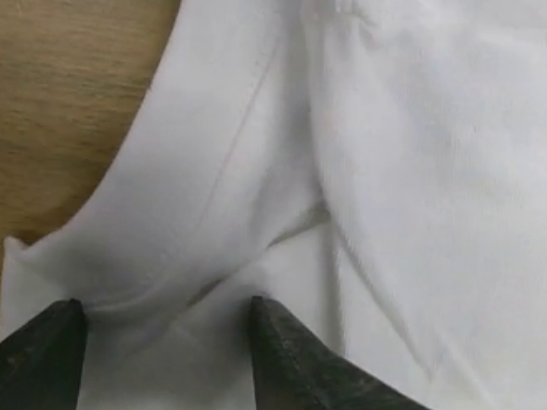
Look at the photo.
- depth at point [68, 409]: 14 centimeters
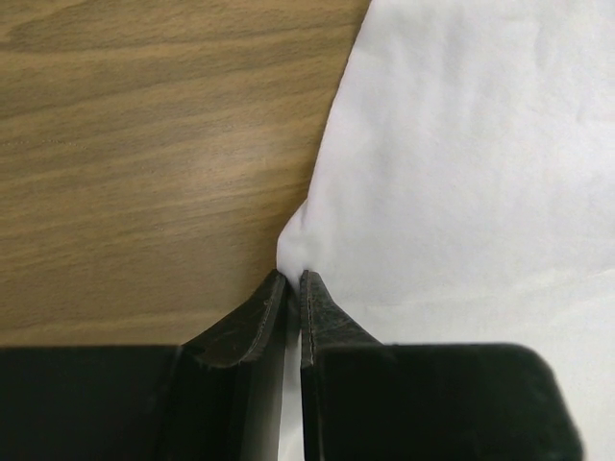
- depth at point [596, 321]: 16 centimeters
